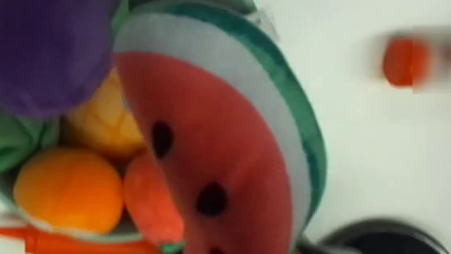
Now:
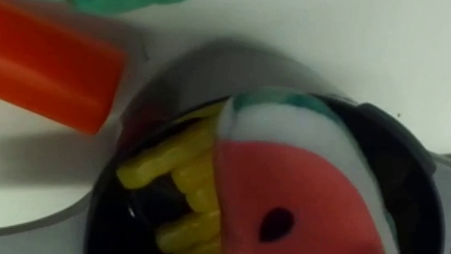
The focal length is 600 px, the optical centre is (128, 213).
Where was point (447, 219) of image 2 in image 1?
out of view
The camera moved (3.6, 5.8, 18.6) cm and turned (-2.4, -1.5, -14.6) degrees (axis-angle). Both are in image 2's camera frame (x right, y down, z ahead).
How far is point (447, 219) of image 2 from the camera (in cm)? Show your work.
Match in image 1: out of view, so can't triangulate
Depth by eye ≈ 18.8 cm
